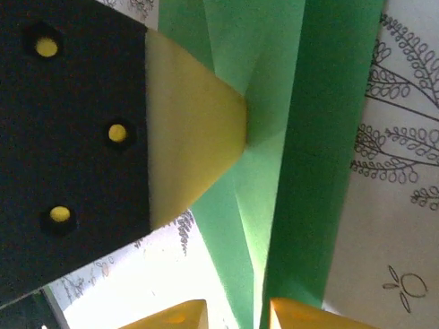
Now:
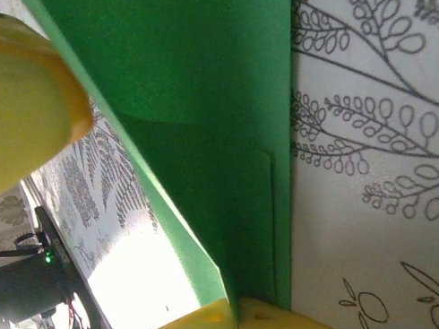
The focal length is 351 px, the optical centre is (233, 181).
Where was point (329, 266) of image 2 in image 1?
[376, 257]
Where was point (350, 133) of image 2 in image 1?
[405, 153]
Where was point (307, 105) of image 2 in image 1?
[370, 133]
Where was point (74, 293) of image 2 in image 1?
[43, 327]
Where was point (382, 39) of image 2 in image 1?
[434, 92]
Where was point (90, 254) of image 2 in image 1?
[78, 281]
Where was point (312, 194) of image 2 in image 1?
[366, 200]
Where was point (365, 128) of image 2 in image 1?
[417, 149]
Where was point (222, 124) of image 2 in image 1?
[293, 145]
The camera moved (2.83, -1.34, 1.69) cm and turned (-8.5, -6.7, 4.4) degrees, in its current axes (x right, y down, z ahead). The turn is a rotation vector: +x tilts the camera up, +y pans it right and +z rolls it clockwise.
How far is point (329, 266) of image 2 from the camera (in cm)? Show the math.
Same point in image 1: (376, 257)
Lens distortion: small
Corrected for the turn = (376, 257) rotated by (8.5, 6.7, -4.4) degrees = (427, 193)
Parallax in x = 427 - 329 = 98 px
Pixels from centre = 427 - 233 = 194 px
Depth = (focal length × move right - pixels from centre × move ahead) / parallax = (351 × 2.83 - 194 × 1.69) / 98 = (993.33 - 327.86) / 98 = 665.47 / 98 = 6.8 cm
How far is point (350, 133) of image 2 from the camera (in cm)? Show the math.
Same point in image 1: (405, 153)
Lens distortion: small
Corrected for the turn = (405, 153) rotated by (8.5, 6.7, -4.4) degrees = (460, 79)
Parallax in x = 460 - 350 = 110 px
Pixels from centre = 460 - 233 = 227 px
Depth = (focal length × move right - pixels from centre × move ahead) / parallax = (351 × 2.83 - 227 × 1.69) / 110 = (993.33 - 383.63) / 110 = 609.7 / 110 = 5.5 cm
